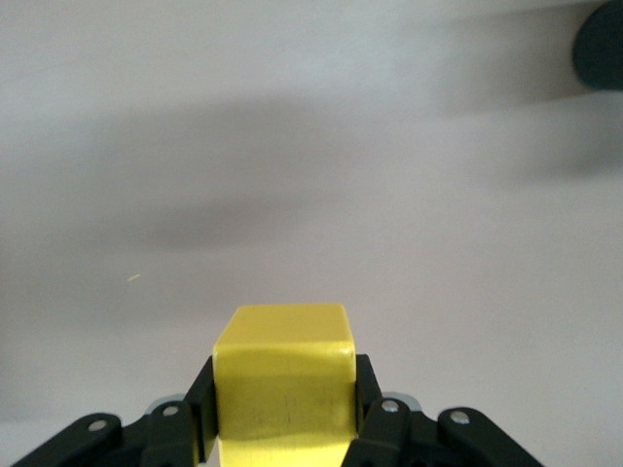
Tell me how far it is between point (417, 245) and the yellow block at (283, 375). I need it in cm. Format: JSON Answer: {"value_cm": 40.0}
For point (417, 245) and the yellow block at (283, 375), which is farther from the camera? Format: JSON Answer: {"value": "point (417, 245)"}
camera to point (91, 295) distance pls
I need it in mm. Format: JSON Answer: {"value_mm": 524}
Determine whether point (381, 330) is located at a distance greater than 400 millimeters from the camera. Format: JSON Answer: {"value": true}
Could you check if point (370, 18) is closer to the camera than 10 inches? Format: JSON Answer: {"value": false}
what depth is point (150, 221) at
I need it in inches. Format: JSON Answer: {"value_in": 19.2}
